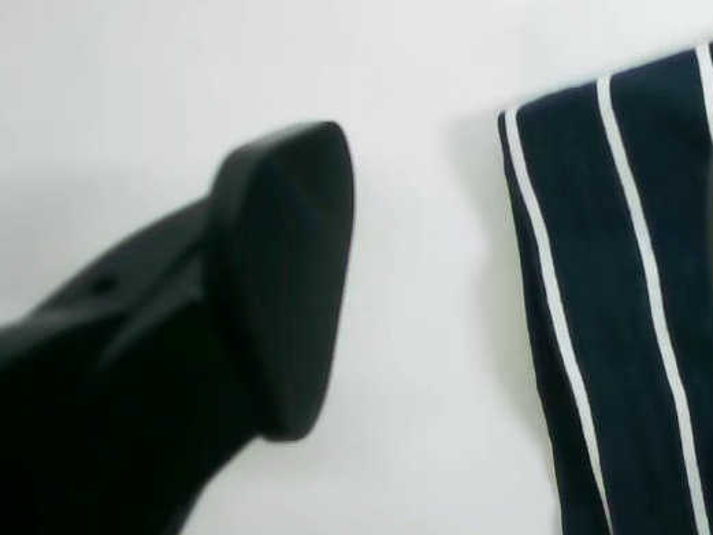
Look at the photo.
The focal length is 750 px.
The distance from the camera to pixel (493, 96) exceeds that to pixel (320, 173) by 10.0 centimetres.
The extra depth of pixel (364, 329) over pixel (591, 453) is 4.0 centimetres.
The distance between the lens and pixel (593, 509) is 19.9 centimetres.
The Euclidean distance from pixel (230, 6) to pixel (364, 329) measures 11.6 centimetres.
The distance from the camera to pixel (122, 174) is 29.0 centimetres.
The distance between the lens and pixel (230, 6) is 25.9 centimetres.
